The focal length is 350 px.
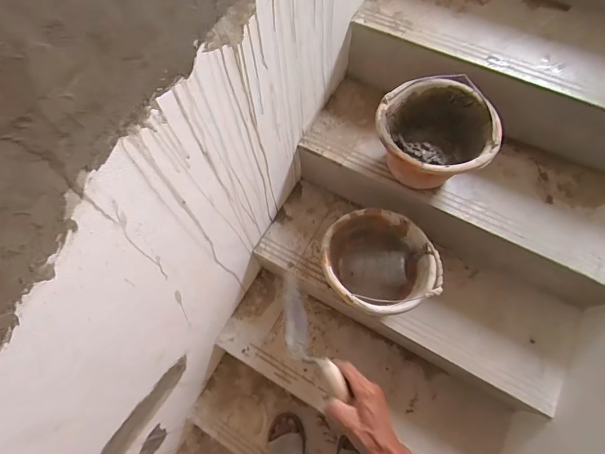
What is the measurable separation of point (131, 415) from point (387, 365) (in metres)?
0.698

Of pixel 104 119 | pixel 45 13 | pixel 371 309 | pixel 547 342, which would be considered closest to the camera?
pixel 45 13

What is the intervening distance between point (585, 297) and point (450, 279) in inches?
11.55

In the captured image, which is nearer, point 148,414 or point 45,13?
point 45,13

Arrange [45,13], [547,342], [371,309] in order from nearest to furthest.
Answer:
[45,13] → [371,309] → [547,342]

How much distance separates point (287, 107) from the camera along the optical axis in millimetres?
781

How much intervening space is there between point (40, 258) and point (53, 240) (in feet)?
0.079

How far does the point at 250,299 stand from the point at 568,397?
84.5 centimetres

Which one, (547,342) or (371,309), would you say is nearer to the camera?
(371,309)

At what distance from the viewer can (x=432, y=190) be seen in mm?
849

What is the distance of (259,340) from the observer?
3.613ft

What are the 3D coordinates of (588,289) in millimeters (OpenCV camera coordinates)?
(635, 138, 793)

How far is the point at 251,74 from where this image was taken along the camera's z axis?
592 mm

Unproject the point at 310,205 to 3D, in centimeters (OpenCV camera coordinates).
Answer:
(2.5, -6.5, 104.7)

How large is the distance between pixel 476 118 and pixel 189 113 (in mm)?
616

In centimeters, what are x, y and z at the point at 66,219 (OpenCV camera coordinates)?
(-27.2, -0.8, 40.0)

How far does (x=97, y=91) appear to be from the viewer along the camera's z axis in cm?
35.8

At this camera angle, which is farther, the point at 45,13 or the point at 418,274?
the point at 418,274

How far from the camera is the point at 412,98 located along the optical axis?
85.7cm

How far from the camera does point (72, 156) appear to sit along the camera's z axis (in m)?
0.370

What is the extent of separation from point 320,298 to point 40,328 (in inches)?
31.67

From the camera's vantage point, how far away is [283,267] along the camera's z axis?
3.229ft

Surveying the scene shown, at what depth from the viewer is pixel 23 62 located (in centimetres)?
29.1
